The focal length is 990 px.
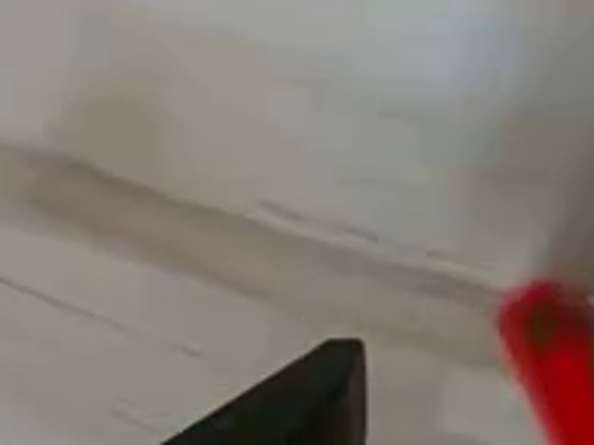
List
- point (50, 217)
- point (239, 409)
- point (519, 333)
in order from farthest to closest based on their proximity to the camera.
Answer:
point (50, 217), point (519, 333), point (239, 409)

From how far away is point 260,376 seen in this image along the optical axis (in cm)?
13.6

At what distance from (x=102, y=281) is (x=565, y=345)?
0.068 m

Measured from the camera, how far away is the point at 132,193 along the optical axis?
0.141 m

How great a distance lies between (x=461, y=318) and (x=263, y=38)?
4.3cm

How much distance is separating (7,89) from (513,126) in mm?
72

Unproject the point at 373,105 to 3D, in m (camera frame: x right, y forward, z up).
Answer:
(0.010, 0.124, 0.015)

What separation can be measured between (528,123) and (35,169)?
0.232 ft

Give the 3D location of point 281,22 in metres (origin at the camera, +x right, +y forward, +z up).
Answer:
(-0.001, 0.128, 0.025)

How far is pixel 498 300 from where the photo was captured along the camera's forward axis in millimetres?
120

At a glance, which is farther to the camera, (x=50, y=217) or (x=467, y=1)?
(x=50, y=217)

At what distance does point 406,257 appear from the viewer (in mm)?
124

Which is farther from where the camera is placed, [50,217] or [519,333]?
[50,217]

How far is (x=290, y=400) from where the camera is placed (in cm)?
9.0

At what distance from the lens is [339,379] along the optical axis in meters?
0.095

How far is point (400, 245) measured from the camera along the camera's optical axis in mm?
124

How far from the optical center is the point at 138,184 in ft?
0.460

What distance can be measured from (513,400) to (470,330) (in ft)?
0.034

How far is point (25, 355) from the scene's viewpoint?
15.3cm

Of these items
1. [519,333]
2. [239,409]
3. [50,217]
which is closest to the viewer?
[239,409]

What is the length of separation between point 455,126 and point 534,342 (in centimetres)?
2.9

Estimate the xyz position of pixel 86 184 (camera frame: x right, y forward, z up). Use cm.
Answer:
(-2.8, 14.4, 0.5)
